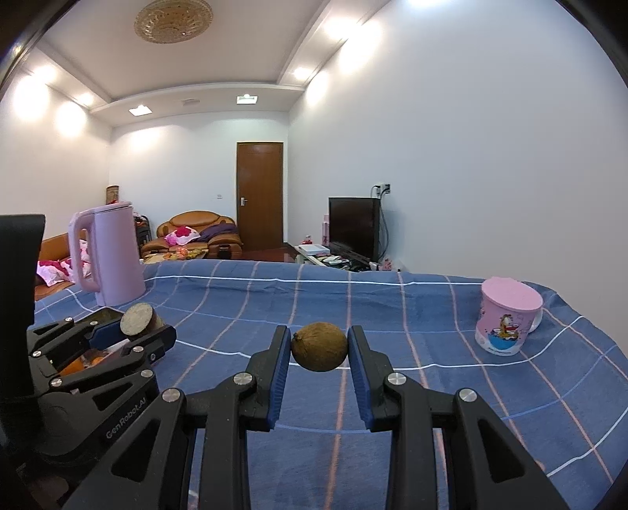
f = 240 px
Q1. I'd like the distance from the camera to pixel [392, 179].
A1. Approximately 152.7 centimetres.

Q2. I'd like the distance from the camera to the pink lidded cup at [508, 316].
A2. Approximately 22.9 centimetres.

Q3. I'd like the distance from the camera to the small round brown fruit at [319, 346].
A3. Approximately 10.9 centimetres.

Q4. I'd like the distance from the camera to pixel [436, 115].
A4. Approximately 102.7 centimetres.

